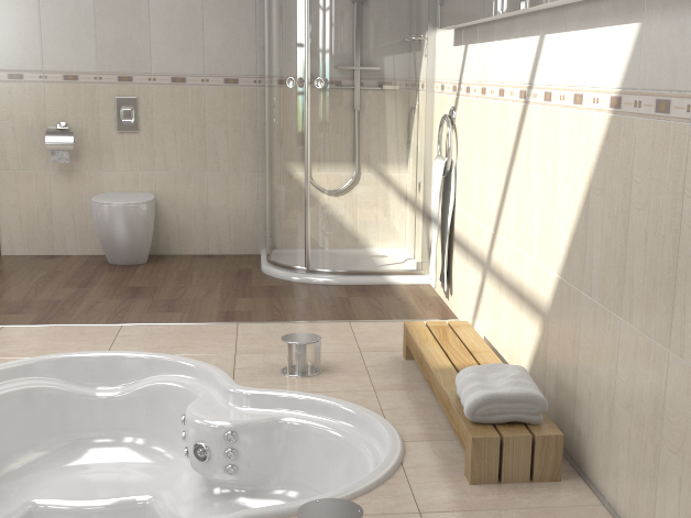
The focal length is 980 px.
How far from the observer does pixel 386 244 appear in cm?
522

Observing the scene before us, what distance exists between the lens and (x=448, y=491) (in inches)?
102

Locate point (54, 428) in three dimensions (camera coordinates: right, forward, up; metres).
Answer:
(-1.11, 3.76, -0.65)

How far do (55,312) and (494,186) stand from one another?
83.2 inches

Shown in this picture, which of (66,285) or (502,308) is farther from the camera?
(66,285)

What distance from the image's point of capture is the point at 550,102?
3.06 meters

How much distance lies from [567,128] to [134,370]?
1930mm

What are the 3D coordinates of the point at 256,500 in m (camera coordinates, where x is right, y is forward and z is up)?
(-0.31, 3.35, -0.84)

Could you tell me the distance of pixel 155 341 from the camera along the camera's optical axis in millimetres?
4067

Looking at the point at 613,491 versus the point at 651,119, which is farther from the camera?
the point at 613,491

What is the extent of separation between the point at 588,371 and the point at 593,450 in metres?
0.22

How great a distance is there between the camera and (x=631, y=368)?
7.79 feet

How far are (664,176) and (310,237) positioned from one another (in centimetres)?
318

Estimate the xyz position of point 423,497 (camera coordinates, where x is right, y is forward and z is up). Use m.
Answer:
(0.21, 2.56, -0.64)

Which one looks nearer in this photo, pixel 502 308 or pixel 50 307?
pixel 502 308

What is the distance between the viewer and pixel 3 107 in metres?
5.77

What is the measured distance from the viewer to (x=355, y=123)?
5.09 meters

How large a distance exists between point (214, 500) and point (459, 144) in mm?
1992

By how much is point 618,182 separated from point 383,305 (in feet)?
7.79

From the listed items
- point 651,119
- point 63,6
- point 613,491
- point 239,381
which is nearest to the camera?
point 651,119

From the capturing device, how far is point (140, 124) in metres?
5.85

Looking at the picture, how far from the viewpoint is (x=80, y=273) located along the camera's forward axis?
5.43 metres

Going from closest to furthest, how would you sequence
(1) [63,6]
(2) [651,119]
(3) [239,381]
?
1. (2) [651,119]
2. (3) [239,381]
3. (1) [63,6]
